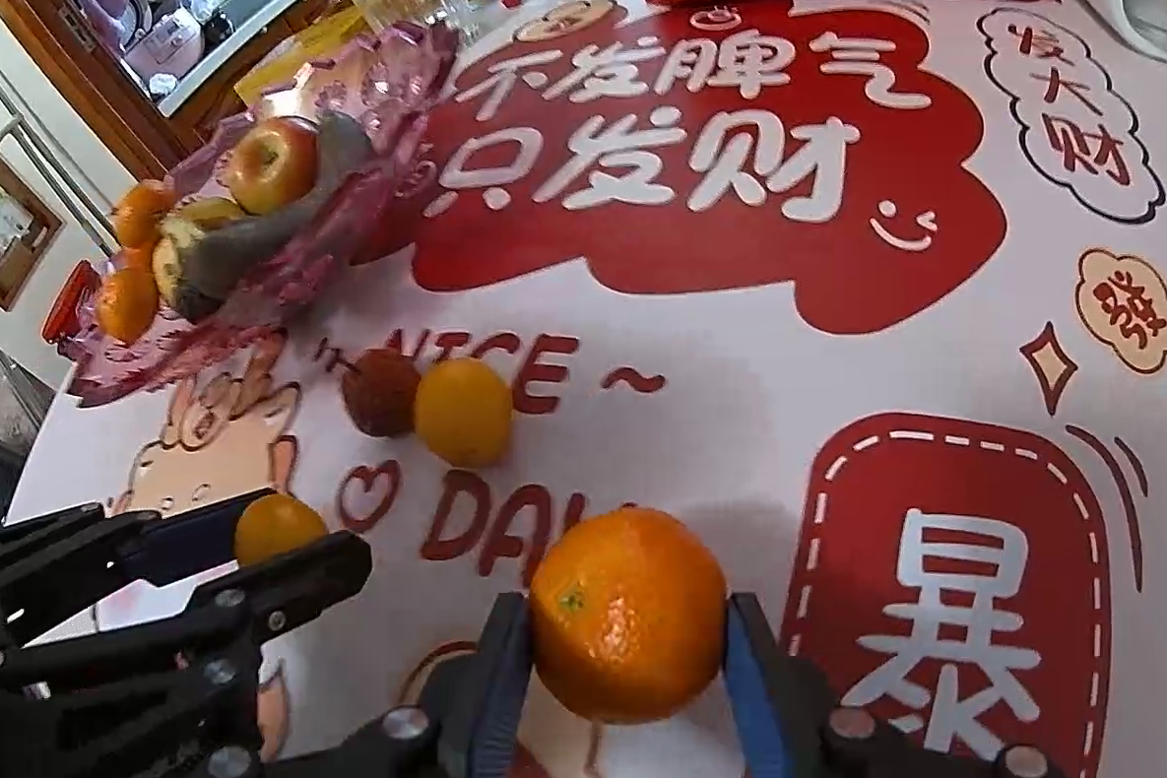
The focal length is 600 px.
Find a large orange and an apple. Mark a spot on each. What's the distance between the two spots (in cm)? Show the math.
Large orange: pixel (631, 593), depth ≈ 11.0 cm
Apple: pixel (270, 170), depth ≈ 26.7 cm
Offset in the image plane ≈ 27.0 cm
Depth offset = 26.7 − 11.0 = 15.7 cm
Straight-line distance = √(offset in the image plane² + depth offset²) = √(27.0² + 15.7²) = 31.2 cm
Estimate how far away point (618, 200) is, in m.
0.239
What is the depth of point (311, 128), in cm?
27.4
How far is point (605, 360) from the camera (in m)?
0.201
